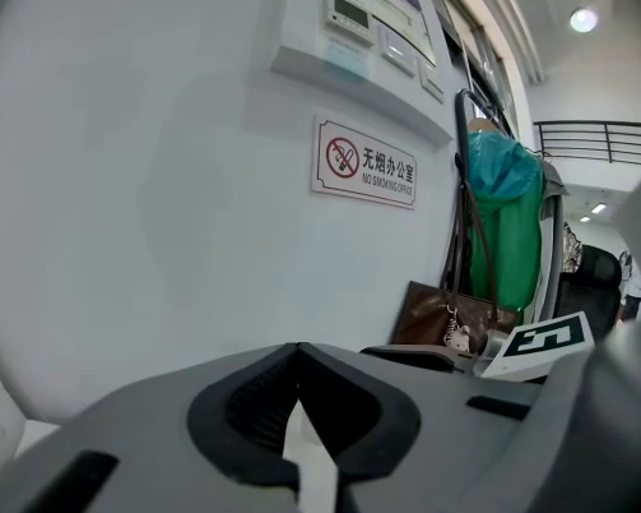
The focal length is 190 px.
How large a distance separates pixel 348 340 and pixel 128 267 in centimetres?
37.2

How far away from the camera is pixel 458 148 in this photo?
40.8 centimetres

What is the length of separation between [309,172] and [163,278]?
0.234 m

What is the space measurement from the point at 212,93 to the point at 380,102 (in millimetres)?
273

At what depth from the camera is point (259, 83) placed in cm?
19.3

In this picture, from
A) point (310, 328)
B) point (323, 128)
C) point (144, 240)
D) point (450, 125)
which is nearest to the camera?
point (144, 240)

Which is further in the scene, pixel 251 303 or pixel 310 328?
pixel 310 328

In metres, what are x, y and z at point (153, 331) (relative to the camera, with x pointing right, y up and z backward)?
(-0.205, -0.097, -0.179)

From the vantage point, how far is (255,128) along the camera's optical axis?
0.675ft

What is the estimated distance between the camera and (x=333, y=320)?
1.082ft

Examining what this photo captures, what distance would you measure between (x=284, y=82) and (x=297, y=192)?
164mm

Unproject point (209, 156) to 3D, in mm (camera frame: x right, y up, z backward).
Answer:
(-126, 117, -185)

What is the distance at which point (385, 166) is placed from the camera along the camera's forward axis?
0.331m

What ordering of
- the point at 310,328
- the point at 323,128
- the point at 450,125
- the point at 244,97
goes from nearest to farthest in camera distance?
the point at 244,97 → the point at 323,128 → the point at 310,328 → the point at 450,125

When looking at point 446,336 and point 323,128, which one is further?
point 446,336

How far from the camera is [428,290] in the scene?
0.427m

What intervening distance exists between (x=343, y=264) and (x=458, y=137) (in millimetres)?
464

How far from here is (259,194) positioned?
226mm

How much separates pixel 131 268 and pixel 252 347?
194 millimetres

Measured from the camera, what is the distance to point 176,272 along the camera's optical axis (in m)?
0.187

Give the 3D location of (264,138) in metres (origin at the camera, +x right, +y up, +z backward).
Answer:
(-0.069, 0.152, -0.214)

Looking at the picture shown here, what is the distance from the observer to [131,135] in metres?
0.130

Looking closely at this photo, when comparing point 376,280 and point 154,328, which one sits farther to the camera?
point 376,280
